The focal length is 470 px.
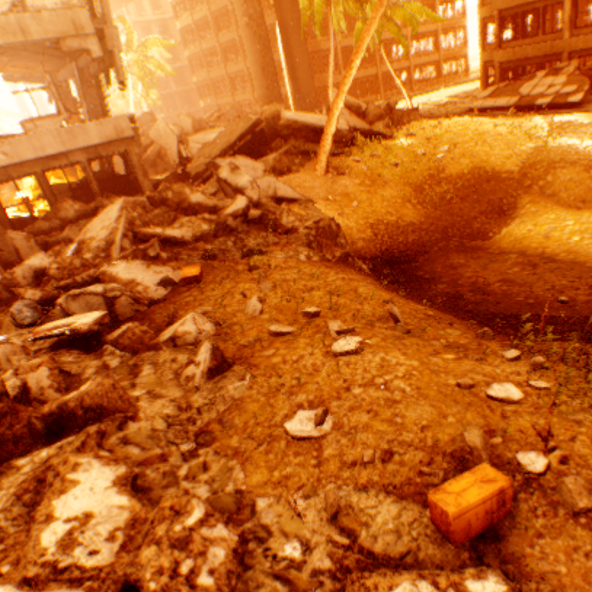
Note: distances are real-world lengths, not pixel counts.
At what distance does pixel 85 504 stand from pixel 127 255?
6955 mm

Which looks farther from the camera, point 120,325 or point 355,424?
point 120,325

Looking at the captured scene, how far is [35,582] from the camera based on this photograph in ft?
12.9

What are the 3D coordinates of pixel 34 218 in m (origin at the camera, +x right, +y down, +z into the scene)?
(-8.35, -2.40, 16.42)

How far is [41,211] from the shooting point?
23151 millimetres

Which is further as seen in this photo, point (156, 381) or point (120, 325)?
point (120, 325)

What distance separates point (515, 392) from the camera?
18.1 ft

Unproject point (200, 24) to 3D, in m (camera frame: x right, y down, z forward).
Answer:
(-10.83, -31.67, 59.16)

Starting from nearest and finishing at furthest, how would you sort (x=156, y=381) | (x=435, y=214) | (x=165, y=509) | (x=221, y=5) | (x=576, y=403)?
1. (x=165, y=509)
2. (x=576, y=403)
3. (x=156, y=381)
4. (x=435, y=214)
5. (x=221, y=5)

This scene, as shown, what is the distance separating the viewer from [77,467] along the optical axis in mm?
5204

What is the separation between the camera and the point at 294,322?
26.3ft

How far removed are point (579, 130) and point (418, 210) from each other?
11.4 m

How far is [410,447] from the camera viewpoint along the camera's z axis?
5.03 m

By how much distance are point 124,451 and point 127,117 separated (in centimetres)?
1424

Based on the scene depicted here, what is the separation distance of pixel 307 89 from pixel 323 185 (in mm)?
20427

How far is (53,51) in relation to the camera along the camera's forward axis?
18594 mm

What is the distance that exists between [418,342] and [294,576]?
4.16 metres

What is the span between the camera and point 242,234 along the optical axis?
12376 millimetres

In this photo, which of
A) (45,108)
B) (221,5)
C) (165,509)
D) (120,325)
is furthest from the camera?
(45,108)

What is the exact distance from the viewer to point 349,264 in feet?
39.3

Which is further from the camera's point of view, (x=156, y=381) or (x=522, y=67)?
(x=522, y=67)

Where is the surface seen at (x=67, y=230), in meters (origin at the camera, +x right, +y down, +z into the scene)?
(-7.01, -1.95, 15.67)

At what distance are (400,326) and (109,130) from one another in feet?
44.2
